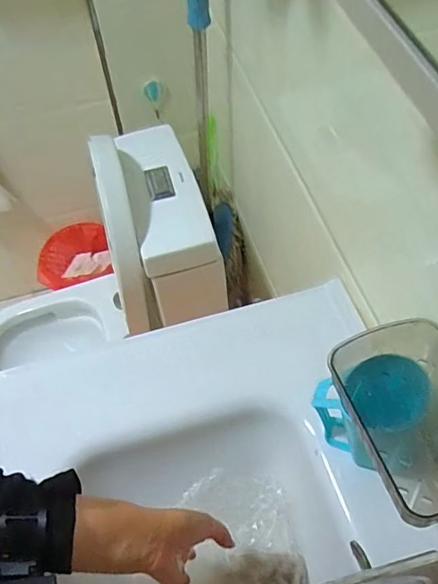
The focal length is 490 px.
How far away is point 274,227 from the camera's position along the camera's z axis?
1261 mm

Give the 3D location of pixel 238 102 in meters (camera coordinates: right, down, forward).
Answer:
(0.041, -0.347, 1.144)

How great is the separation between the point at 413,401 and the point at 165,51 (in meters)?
1.067

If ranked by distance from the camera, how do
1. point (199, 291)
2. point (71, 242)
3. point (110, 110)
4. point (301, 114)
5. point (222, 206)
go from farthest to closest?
point (71, 242), point (110, 110), point (222, 206), point (301, 114), point (199, 291)

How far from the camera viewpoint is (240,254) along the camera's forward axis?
1296 mm

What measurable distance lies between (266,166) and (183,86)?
11.14 inches

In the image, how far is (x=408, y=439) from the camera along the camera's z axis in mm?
401

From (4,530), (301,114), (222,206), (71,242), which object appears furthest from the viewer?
(71,242)

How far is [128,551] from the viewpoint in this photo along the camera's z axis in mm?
369

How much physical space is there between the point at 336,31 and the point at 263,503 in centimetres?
78.0

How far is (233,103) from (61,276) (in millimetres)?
882

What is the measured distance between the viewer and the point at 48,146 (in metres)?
1.572

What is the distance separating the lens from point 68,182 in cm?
165.4

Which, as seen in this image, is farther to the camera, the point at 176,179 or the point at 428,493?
the point at 176,179

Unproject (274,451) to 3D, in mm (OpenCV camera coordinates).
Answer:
(71, 201, 584)

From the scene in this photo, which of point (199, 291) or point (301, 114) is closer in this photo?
point (199, 291)

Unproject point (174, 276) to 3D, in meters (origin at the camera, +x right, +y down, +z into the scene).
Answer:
(-0.080, -0.013, 0.957)

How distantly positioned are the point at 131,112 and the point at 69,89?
21.1cm

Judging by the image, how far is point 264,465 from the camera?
58.6 cm

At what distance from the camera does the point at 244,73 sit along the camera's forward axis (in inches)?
43.03

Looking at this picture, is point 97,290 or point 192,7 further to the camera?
point 97,290

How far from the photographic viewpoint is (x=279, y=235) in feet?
4.138

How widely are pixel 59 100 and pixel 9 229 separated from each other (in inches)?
18.41
